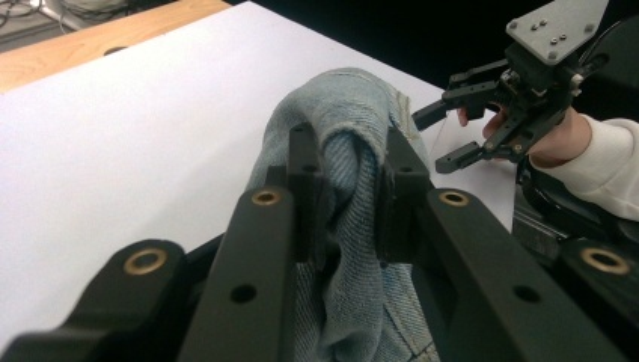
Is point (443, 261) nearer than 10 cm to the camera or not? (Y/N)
Y
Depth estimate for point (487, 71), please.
31.5 cm
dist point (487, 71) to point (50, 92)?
43.8 cm
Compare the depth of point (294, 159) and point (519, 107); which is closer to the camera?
point (294, 159)
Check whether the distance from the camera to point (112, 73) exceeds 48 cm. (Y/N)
N
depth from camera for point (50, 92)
33.1 cm
